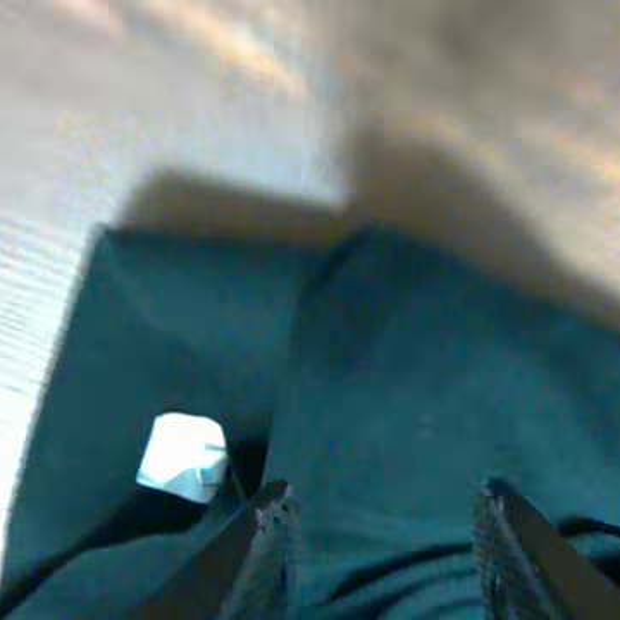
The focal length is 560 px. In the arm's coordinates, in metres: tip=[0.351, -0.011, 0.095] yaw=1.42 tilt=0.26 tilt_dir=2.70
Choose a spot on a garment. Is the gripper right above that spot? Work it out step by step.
Garment: at (421, 384)
Where the gripper would land: (368, 395)
Offset right in the image ≈ 0.014 m
Offset up in the image ≈ 0.002 m
Image right, in the arm's axes = (cos(yaw), sin(yaw)) = (cos(1.42), sin(1.42)) = (0.150, 0.989)
Image up, in the arm's axes = (-sin(yaw), cos(yaw)) = (-0.989, 0.150)
Move = offset right × image right + offset up × image up = 0.014 × (0.150, 0.989) + 0.002 × (-0.989, 0.150) = (0.000, 0.014) m
New position = tip + move = (0.351, -0.011) + (0.000, 0.014) = (0.351, 0.003) m
Distance to move = √(0.000² + 0.014²) = 0.014 m
Lined up (within 0.02 m)? 0.014 < 0.02, so yes
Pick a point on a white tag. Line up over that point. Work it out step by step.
White tag: at (183, 467)
Where the gripper would land: (368, 395)
Offset right in the image ≈ -0.063 m
Offset up in the image ≈ -0.042 m
Image right, in the arm's axes = (cos(yaw), sin(yaw)) = (cos(1.42), sin(1.42)) = (0.150, 0.989)
Image up, in the arm's axes = (-sin(yaw), cos(yaw)) = (-0.989, 0.150)
Move = offset right × image right + offset up × image up = -0.063 × (0.150, 0.989) + (-0.042) × (-0.989, 0.150) = (0.032, -0.069) m
New position = tip + move = (0.351, -0.011) + (0.032, -0.069) = (0.383, -0.080) m
Distance to move = √(0.032² + (-0.069)²) = 0.076 m
Lined up before the move (within 0.02 m)? 0.076 ≥ 0.02, so no
